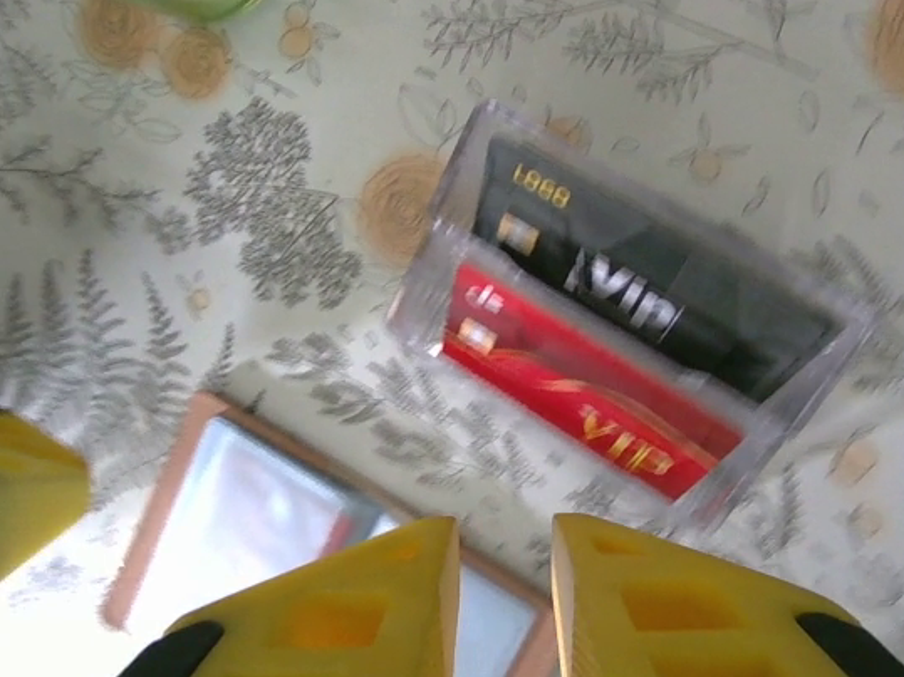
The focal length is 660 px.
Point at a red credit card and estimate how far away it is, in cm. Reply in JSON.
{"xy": [644, 424], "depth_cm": 17.9}
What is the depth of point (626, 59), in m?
0.210
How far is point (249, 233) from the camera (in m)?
0.244
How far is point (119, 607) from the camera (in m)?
0.259
